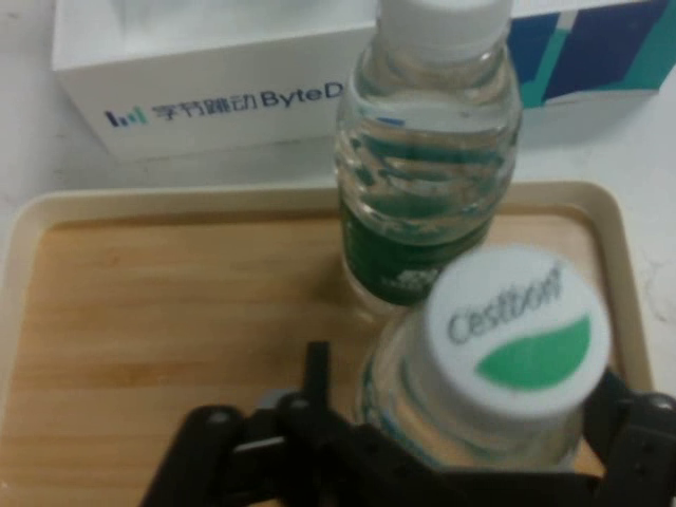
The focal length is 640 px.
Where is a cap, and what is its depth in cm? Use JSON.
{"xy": [437, 31], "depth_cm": 14.7}
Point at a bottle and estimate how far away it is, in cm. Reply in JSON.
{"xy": [430, 110], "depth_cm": 17.0}
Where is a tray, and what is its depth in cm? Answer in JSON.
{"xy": [153, 305], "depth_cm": 31.0}
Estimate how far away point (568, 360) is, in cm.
13.2
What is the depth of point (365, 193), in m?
0.205
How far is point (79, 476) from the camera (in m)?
0.281
